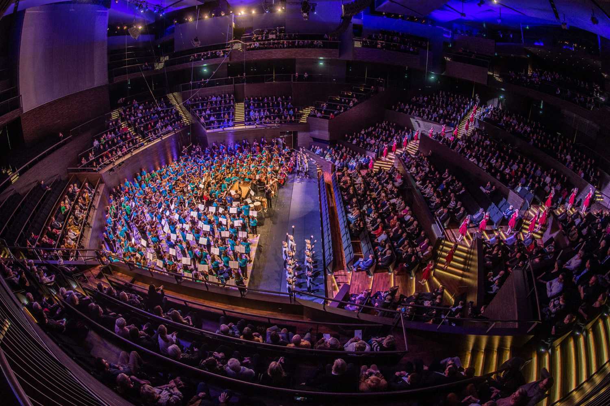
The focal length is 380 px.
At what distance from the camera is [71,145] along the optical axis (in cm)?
1858

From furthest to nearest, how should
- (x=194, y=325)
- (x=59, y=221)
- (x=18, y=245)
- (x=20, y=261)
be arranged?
(x=59, y=221), (x=18, y=245), (x=20, y=261), (x=194, y=325)

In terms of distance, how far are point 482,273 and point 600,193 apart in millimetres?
7606

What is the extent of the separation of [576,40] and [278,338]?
79.3 feet

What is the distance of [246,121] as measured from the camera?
27344 mm

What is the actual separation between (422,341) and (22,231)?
1318 centimetres

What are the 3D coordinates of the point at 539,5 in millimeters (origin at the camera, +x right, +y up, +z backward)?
(10105, 8560, -16562)

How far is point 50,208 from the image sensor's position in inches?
592

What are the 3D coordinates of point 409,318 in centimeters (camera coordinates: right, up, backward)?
(237, -262, -870)

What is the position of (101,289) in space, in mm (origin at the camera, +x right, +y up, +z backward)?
(-4648, -1979, -8742)

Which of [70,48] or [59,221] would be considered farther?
[70,48]

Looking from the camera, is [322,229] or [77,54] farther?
[77,54]

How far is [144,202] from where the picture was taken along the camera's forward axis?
688 inches

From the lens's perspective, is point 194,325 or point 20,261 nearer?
point 194,325

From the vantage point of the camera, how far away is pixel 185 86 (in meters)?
28.5

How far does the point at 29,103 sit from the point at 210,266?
11815 millimetres

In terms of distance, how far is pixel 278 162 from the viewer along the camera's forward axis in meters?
22.4

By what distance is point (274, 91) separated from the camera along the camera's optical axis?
29.7 m

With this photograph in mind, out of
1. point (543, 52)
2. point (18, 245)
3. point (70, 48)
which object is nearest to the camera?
point (18, 245)

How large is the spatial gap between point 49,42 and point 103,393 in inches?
717

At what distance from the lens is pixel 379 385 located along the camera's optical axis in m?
5.51

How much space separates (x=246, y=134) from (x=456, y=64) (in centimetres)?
1509

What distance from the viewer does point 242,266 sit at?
12.8 metres
